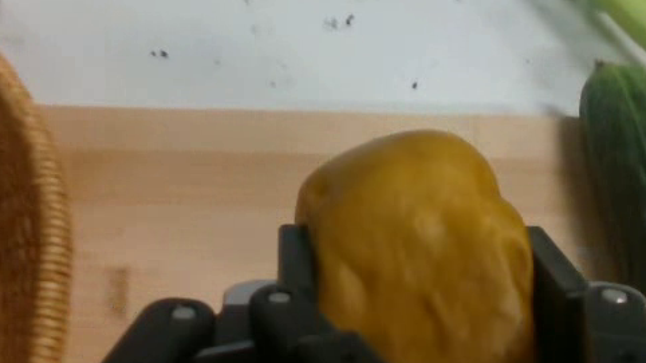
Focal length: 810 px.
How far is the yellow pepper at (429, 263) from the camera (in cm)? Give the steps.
Actual size: about 4.0 cm
Edge pixels: (319, 274), (531, 254)
Size in the image = sqrt((531 - 319)^2 + (274 - 254)^2) = 213 px
Depth = focal length * actual size / size in the image = 810 * 4.0 / 213 = 15.2 cm
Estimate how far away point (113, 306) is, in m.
0.320
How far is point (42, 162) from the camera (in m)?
0.261
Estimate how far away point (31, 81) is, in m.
0.372
